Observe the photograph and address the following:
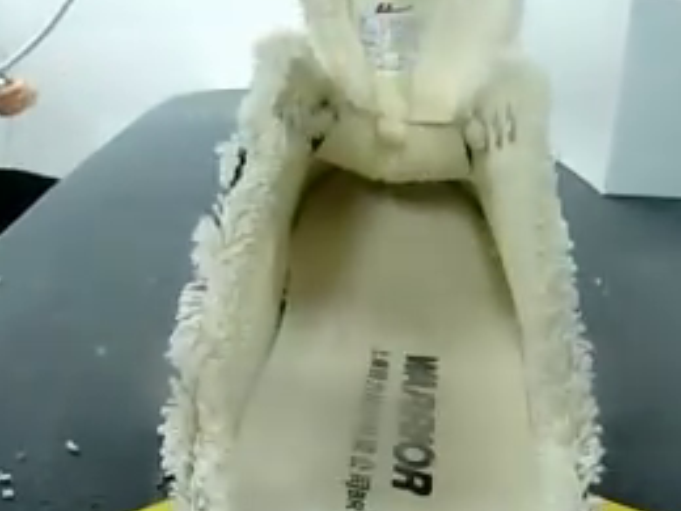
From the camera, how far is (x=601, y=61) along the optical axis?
32.4cm

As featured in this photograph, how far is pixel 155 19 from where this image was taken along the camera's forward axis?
128.7 cm

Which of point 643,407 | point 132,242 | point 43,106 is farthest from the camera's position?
point 43,106

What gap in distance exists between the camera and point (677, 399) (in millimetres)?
156

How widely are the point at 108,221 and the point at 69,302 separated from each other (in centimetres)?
9.2

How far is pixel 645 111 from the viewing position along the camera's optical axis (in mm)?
310

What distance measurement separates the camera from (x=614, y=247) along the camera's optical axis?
263mm

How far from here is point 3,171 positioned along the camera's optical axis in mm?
1151

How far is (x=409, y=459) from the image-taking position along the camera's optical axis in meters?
0.096

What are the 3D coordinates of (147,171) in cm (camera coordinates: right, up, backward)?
(-13.7, 6.1, -37.6)

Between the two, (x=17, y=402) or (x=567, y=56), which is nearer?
(x=17, y=402)

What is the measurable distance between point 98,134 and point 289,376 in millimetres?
1548

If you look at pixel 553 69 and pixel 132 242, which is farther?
pixel 553 69

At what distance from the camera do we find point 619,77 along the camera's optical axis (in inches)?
11.98

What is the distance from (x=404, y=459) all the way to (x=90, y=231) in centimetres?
24.5

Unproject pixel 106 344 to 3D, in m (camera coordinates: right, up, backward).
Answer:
(-0.087, -0.031, -0.189)

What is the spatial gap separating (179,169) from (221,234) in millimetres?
298

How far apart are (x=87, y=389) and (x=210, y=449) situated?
0.356 ft

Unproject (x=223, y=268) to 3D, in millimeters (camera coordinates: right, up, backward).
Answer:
(-20, -2, -95)

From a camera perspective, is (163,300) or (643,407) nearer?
(643,407)

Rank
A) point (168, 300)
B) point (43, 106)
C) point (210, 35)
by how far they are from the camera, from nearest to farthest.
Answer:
point (168, 300) → point (210, 35) → point (43, 106)

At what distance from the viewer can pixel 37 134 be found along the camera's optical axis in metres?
1.460
